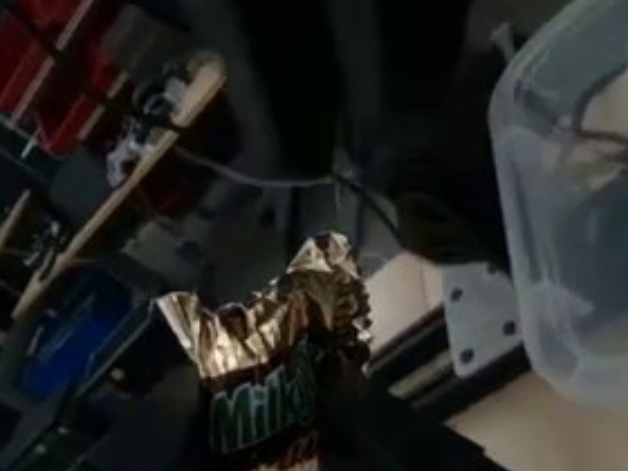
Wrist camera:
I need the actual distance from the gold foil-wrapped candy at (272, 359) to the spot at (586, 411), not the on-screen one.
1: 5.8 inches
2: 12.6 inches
2
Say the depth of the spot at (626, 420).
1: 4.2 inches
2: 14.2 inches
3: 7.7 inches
2
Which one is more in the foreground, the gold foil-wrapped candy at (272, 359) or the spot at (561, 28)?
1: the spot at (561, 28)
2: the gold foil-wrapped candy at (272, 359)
2
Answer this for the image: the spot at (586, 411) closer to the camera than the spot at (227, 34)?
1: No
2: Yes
1
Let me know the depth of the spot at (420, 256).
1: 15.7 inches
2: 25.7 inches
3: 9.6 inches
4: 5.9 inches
1
